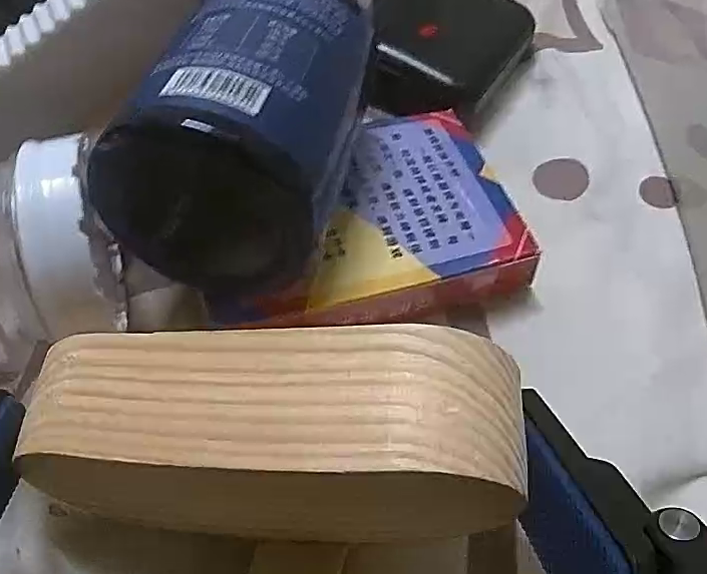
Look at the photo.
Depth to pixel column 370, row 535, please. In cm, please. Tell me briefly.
The distance from the camera to pixel column 370, row 535 is 11.1 centimetres.
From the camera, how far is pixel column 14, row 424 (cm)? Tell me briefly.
Seen from the camera, pixel column 14, row 424 lies at a depth of 9.9 centimetres.
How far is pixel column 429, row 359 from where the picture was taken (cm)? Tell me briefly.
Pixel column 429, row 359 lies at roughly 9.1 centimetres from the camera.
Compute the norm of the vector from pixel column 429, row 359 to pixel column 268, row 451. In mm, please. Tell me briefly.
Pixel column 429, row 359 and pixel column 268, row 451 sit about 27 millimetres from each other.
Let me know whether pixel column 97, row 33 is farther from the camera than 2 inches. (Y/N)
Y
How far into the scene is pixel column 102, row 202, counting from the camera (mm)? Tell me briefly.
The estimated depth of pixel column 102, row 202 from the camera is 113 millimetres.
